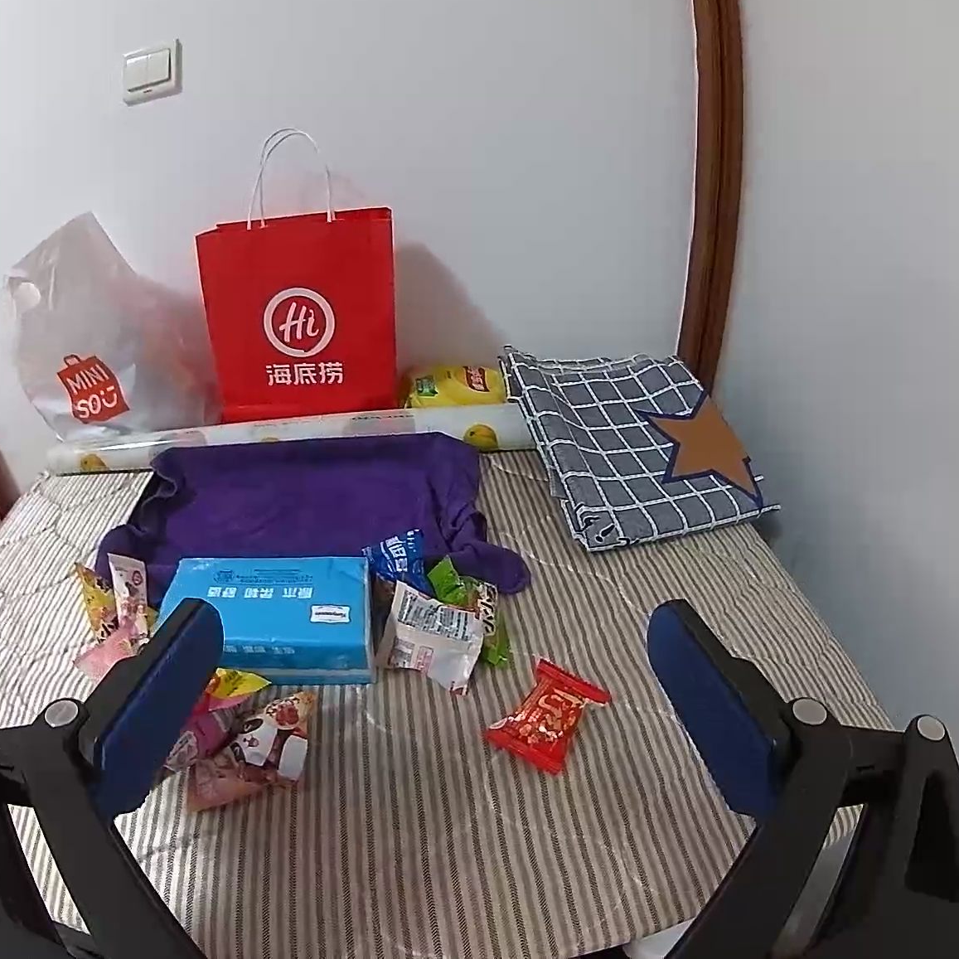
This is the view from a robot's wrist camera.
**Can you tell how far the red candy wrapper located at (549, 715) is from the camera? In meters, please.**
0.294 m

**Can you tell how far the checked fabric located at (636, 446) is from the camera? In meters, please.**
0.561 m

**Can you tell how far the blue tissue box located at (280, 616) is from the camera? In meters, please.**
0.322 m

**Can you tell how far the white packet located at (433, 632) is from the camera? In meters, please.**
0.347 m

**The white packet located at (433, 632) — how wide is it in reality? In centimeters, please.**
6.9 cm

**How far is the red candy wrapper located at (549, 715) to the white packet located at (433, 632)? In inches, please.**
4.0 in

